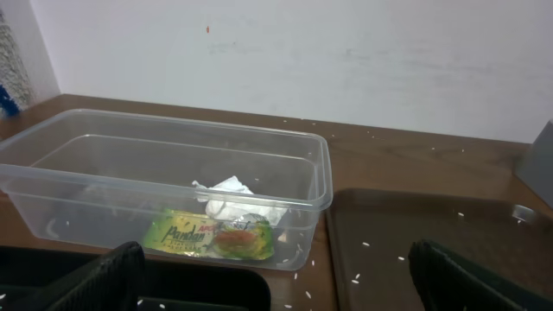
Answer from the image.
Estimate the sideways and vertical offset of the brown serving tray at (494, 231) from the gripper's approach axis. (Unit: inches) right: 11; down: 7
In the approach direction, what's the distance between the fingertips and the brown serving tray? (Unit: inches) 8
